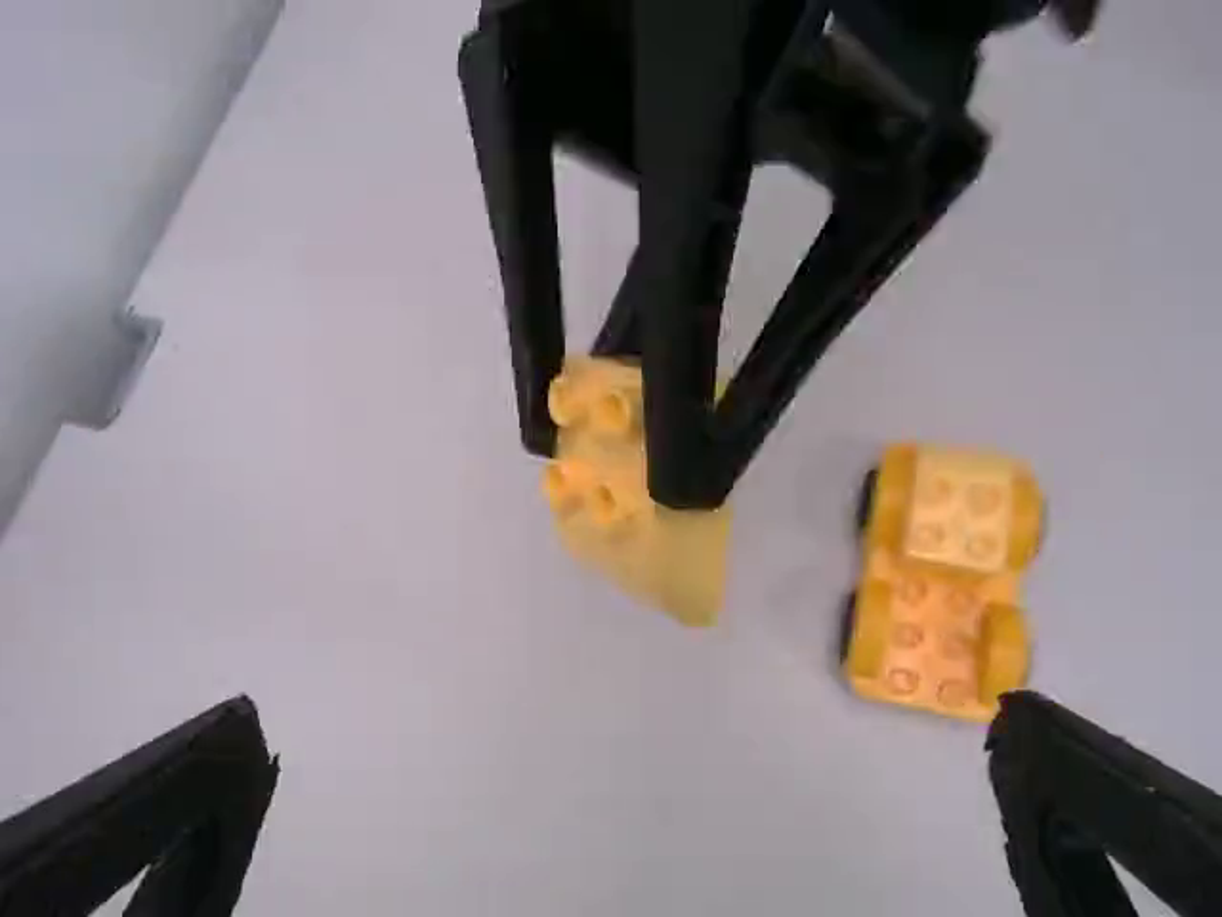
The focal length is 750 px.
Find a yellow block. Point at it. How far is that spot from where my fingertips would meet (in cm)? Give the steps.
Where the fingertips would meet: pixel (631, 736), depth ~ 9.5 cm
Yellow block: pixel (663, 553), depth ~ 12.9 cm
Forward = object depth - fingertip depth = 12.9 - 9.5 = 3.4 cm
Right of the fingertips ~ 0.6 cm
Down from the fingertips ~ -1.9 cm
Straight-line distance = sqrt(forward**2 + right**2 + down**2) = sqrt(3.4**2 + 0.6**2 + (-1.9)**2) = 3.9 cm
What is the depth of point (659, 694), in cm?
29.3
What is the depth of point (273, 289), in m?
0.392
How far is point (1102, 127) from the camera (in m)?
0.331
